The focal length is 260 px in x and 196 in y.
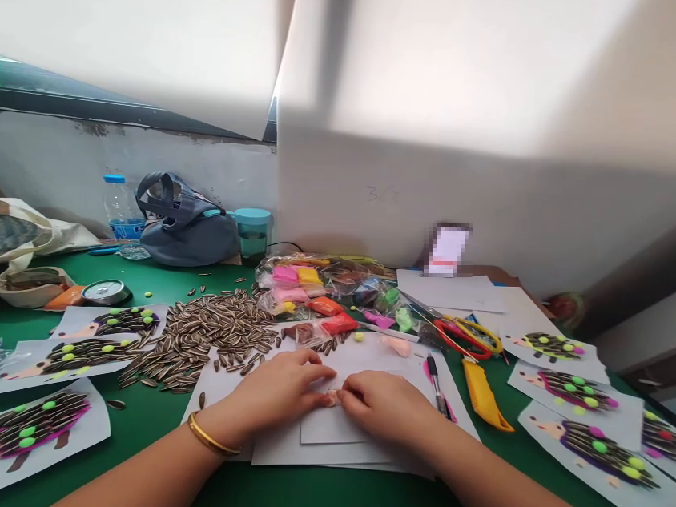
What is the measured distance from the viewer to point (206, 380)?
0.319 m

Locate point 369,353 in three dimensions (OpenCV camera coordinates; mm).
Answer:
(50, 217, 400)

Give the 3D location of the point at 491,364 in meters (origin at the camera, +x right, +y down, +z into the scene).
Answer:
(0.257, 0.249, 0.422)

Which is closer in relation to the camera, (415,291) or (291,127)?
(291,127)

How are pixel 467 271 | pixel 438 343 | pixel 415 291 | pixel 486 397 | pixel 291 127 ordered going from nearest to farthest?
pixel 486 397, pixel 438 343, pixel 291 127, pixel 415 291, pixel 467 271

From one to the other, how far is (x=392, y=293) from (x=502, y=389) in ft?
0.839

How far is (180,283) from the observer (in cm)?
50.3

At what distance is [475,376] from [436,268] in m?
0.334

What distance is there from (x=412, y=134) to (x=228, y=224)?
1.387 ft

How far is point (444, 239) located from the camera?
0.632 metres

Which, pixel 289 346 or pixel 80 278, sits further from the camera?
pixel 80 278

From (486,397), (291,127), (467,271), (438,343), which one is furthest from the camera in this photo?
(467,271)

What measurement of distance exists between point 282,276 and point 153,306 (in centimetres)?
22.8

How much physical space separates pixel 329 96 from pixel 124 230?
1.716ft

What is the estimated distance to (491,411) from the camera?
32.0 centimetres

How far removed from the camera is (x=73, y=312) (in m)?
0.380

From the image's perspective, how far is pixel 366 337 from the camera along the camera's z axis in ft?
1.425

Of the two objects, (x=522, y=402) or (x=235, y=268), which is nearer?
(x=522, y=402)

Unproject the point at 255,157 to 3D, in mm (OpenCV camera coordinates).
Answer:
(-164, -248, 518)

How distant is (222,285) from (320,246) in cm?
26.8

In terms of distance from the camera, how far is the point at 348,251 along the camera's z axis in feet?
2.195

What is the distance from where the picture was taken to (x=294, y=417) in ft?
0.875

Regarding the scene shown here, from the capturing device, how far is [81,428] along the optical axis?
0.245 meters
